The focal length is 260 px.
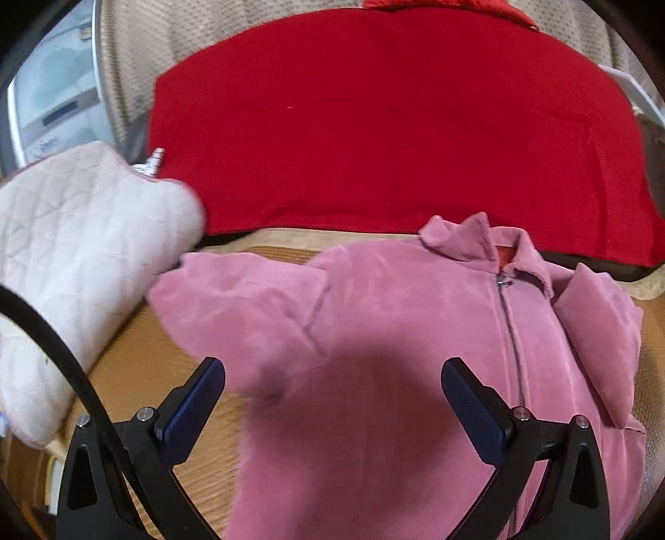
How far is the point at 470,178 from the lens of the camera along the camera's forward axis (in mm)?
349

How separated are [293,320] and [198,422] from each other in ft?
0.55

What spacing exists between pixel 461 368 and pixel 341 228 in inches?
13.46

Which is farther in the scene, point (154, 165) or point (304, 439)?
point (154, 165)

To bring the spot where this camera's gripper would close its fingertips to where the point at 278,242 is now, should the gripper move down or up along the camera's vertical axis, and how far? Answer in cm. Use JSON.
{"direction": "up", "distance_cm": 9.8}

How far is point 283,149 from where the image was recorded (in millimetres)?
400

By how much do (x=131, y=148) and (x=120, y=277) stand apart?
29.73 inches

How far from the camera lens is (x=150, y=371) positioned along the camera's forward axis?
0.26 m

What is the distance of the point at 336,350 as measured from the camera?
0.769 feet

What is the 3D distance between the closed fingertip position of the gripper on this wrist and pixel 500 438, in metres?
0.09

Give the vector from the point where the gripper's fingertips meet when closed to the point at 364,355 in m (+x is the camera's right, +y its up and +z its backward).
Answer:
(0.032, -0.030, -0.094)

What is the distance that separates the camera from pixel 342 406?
19.5cm

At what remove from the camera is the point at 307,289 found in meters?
0.27

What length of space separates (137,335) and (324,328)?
29.5cm

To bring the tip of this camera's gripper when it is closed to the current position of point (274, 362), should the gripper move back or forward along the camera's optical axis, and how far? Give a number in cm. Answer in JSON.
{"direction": "forward", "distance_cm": 7.9}

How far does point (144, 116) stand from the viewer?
25.06 inches

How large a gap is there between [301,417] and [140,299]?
32.5 cm

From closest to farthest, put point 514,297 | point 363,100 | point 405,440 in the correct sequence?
point 405,440
point 514,297
point 363,100

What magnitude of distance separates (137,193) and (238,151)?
0.24m

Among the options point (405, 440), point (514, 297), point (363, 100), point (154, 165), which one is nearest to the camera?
point (405, 440)

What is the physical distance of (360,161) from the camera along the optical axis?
1.246ft

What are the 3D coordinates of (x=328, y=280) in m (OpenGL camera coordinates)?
(-0.002, 0.004, -0.293)

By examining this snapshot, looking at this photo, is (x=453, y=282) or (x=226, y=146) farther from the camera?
(x=226, y=146)

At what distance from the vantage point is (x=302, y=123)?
0.39 meters

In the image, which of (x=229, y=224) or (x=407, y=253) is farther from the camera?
(x=229, y=224)

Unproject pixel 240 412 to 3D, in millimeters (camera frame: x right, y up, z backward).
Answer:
(-89, -127, -217)

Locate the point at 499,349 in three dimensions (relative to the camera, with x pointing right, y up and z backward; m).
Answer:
(0.169, -0.065, -0.209)
